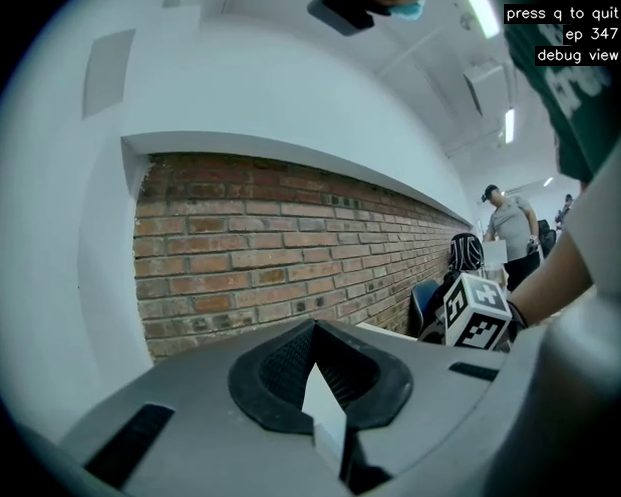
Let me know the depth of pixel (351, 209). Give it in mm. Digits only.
698
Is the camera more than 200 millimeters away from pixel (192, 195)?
yep
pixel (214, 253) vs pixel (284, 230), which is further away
pixel (284, 230)
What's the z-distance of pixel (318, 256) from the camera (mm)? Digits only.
574
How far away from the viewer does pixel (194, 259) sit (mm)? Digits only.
377
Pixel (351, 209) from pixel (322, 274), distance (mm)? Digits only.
348
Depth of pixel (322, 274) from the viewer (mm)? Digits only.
570
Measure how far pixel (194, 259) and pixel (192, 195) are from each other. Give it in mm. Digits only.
203
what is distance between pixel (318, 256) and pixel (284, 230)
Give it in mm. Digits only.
162
